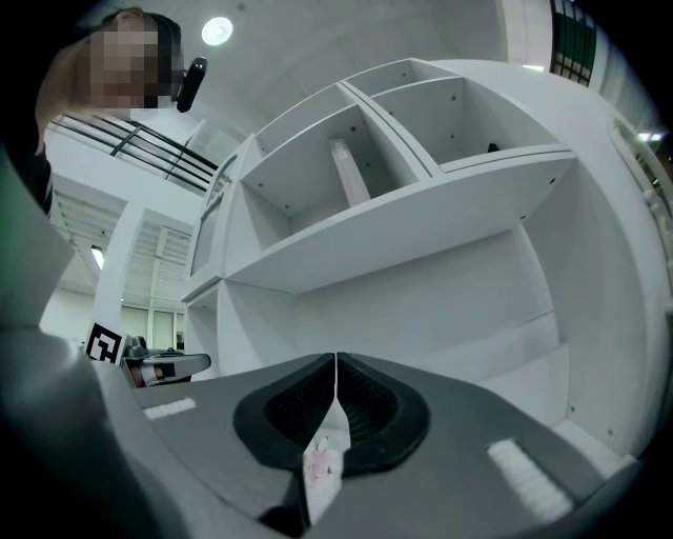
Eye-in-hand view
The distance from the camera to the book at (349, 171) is 11.1 in.
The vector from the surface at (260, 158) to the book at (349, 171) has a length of 19.4 in.
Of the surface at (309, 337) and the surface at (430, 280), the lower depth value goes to the surface at (430, 280).
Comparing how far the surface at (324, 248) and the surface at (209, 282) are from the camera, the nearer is the surface at (324, 248).
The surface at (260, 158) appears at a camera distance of 20.9 in.
